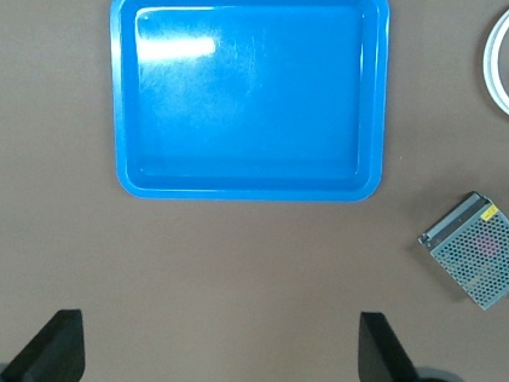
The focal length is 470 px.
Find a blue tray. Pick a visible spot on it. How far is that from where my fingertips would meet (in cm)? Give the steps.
Where the fingertips would meet: pixel (221, 338), depth: about 16.4 cm
Blue tray: pixel (250, 84), depth: about 59.6 cm
Ahead = object depth - fingertip depth = 59.6 - 16.4 = 43.2 cm
Right of the fingertips: about 1.1 cm
Down from the fingertips: about -16.0 cm
Distance = sqrt(ahead^2 + right^2 + down^2) = sqrt(43.2^2 + 1.1^2 + (-16.0)^2) = 46.1 cm
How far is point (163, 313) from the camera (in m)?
0.658
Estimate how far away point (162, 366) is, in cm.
67.3
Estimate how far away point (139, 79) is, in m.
0.598
